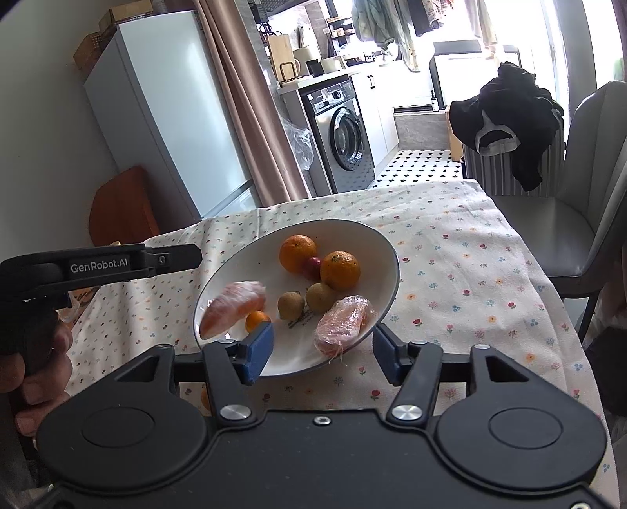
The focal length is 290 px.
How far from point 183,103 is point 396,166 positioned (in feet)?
6.143

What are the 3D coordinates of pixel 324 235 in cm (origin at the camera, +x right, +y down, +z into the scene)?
(0.3, -2.5, 33.5)

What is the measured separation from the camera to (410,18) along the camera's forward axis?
4.330ft

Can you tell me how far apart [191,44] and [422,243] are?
1.185m

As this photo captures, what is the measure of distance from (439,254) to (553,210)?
0.767 meters

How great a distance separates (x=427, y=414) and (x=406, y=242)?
28.6cm

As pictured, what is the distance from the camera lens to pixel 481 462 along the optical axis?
0.037 meters

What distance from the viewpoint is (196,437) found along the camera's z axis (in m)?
0.046

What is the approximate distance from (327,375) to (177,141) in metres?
1.018

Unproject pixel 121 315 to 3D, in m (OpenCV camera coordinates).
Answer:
(-0.320, 0.092, 0.380)

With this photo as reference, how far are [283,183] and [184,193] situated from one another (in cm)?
46.3

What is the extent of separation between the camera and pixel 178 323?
1.084 ft

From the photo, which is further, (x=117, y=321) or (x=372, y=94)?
(x=372, y=94)

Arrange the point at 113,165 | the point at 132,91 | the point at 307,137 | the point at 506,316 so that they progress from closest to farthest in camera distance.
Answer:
the point at 506,316 < the point at 132,91 < the point at 113,165 < the point at 307,137

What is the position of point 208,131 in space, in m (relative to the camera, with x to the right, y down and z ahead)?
(-0.452, -0.505, 1.025)

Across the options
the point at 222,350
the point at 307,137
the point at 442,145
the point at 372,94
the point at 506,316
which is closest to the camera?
the point at 222,350

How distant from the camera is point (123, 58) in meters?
0.674

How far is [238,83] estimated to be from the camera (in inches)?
40.54

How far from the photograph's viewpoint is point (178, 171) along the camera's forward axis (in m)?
0.945

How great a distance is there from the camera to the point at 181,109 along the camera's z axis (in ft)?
2.954

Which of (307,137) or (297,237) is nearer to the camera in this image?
(297,237)

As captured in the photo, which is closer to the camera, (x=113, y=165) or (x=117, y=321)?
(x=117, y=321)

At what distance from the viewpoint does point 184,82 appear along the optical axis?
0.880 meters
